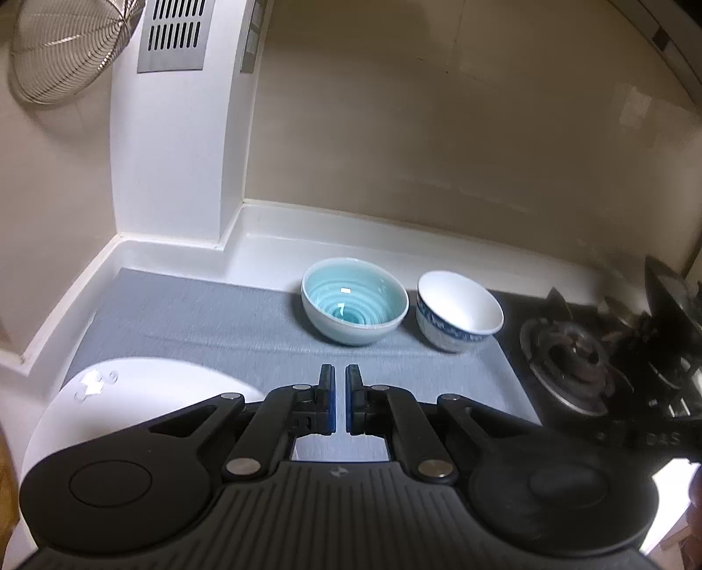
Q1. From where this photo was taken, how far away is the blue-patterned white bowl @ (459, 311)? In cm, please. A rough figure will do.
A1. 42 centimetres

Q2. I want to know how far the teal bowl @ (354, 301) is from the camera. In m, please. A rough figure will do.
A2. 0.40 metres

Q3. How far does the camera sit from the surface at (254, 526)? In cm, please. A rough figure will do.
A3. 4 centimetres

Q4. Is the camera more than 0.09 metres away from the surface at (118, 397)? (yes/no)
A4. yes

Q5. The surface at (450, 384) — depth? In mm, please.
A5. 345 millimetres

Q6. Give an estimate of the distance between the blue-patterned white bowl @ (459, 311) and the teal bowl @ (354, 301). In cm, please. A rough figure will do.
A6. 14 centimetres

